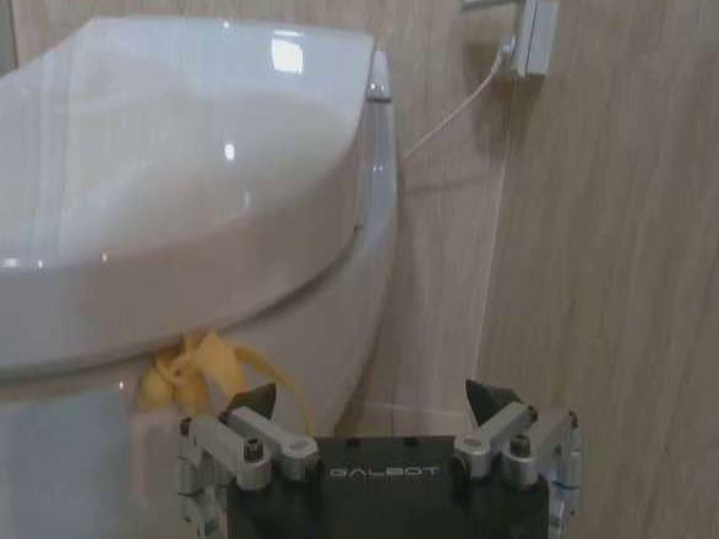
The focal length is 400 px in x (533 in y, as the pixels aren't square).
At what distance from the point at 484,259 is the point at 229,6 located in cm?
57.3

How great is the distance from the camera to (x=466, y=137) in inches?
27.56

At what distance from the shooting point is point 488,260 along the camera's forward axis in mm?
735

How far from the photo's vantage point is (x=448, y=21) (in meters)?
0.676

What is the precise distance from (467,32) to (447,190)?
7.94 inches

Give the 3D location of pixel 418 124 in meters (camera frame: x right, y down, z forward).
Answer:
(0.104, -0.194, 0.706)

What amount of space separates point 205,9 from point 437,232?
51.6 centimetres

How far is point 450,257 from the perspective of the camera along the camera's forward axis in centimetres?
74.2

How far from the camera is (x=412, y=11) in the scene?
67.8cm

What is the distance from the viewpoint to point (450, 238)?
2.414ft

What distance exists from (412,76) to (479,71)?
11.5 centimetres

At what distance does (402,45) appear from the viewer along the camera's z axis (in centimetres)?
68.9

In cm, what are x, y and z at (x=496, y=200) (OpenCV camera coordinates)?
(24.7, -9.3, 71.4)

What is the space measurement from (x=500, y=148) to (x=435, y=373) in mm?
339

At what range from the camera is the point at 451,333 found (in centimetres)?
76.7

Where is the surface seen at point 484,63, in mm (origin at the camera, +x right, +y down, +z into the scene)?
(213, -264, 676)

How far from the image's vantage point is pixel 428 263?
29.38 inches

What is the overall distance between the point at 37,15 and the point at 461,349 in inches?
35.93
